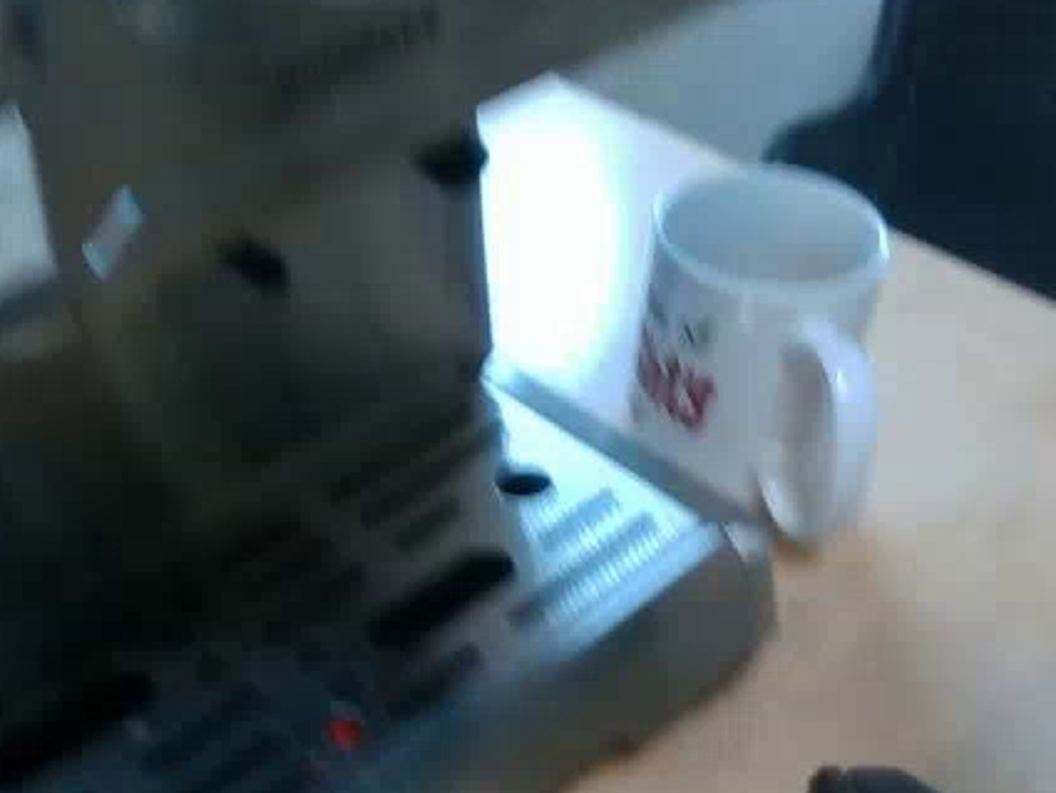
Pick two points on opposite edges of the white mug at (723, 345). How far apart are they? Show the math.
Physical size ≈ 8.4 cm
Edges: (641, 335), (871, 363)
Apparent size = √((871 − 641)² + (363 − 335)²) = 232 px
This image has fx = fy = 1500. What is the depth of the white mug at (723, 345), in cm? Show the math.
Depth = focal length × physical size ÷ apparent size = 1500 × 8.4 ÷ 232 = 54.3 cm
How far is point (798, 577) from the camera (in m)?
0.54
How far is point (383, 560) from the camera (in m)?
0.46
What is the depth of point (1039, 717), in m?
0.49
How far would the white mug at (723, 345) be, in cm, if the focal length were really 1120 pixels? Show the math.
Depth = focal length × physical size ÷ apparent size = 1120 × 8.4 ÷ 232 = 40.6 cm
